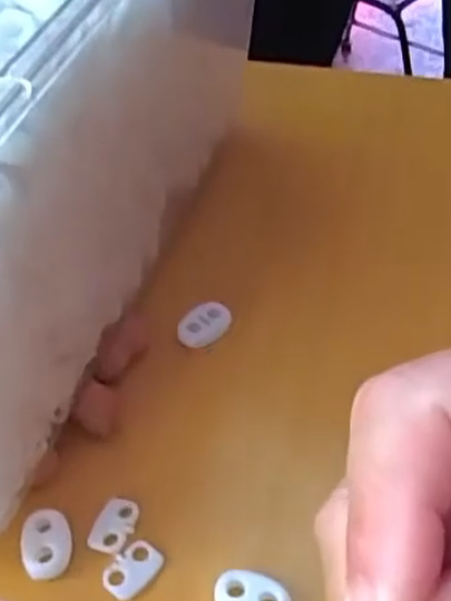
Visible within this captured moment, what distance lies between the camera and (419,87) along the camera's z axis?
0.417m

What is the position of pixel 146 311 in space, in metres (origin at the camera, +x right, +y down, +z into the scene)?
(-0.030, 0.004, 0.301)

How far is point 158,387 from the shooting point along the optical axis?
0.959 ft

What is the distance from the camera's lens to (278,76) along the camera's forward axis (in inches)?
16.15

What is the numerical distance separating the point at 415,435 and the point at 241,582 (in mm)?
123

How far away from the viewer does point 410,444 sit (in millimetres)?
128

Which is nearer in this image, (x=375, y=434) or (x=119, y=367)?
(x=375, y=434)

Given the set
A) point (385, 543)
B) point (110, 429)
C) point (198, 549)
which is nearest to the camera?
point (385, 543)

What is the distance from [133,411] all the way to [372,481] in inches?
6.43

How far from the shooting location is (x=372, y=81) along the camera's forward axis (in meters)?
0.421

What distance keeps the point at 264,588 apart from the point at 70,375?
0.089 m

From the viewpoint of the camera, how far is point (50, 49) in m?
0.172

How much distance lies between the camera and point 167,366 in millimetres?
299

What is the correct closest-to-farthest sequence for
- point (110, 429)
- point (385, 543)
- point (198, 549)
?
point (385, 543)
point (198, 549)
point (110, 429)

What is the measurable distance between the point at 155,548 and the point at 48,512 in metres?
0.036

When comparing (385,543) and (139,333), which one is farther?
(139,333)

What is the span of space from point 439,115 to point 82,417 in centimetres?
25.6

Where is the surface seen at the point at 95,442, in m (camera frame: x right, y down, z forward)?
(-0.044, 0.048, 0.267)

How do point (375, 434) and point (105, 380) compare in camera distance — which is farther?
point (105, 380)

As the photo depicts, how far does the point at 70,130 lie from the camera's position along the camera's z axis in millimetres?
210

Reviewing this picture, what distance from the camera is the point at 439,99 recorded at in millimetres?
418

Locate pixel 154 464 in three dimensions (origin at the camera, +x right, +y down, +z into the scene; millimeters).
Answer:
(-24, 56, 270)

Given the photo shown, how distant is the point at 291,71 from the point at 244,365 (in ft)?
0.568
